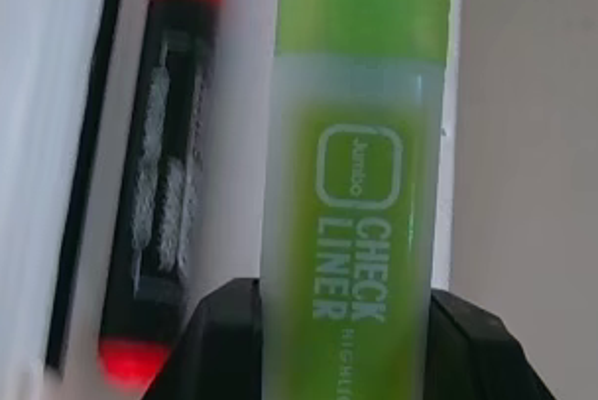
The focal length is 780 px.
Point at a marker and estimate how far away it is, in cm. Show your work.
Location: (156, 217)
Edge pixels: (130, 135), (200, 145)
Span in pixels = √((200 - 130)² + (145 - 135)²) = 71 px
Physical span ≈ 1.7 cm
Depth = focal length · physical span / span in pixels = 780 · 1.7 / 71 = 18.7 cm
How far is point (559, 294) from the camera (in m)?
0.17
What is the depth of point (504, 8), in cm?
19.3
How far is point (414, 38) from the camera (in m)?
0.10
